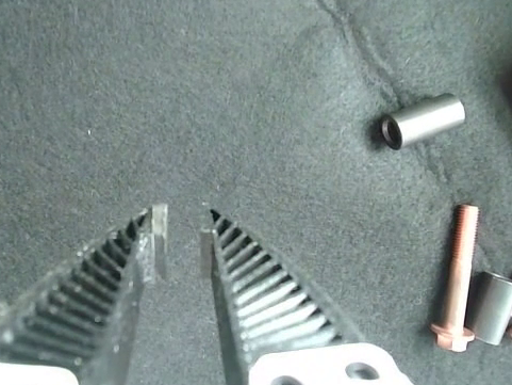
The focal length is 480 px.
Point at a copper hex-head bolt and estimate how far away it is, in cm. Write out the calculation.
Pixel: (453, 337)
Endpoints: (451, 350), (457, 210)
Size in the image = sqrt((457 - 451)**2 + (350 - 210)**2) = 140 px
Actual size ~ 6.5 cm
Depth = focal length * actual size / size in the image = 480 * 6.5 / 140 = 22.3 cm
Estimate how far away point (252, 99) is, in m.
0.21
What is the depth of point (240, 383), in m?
0.08
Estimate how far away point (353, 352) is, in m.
0.08
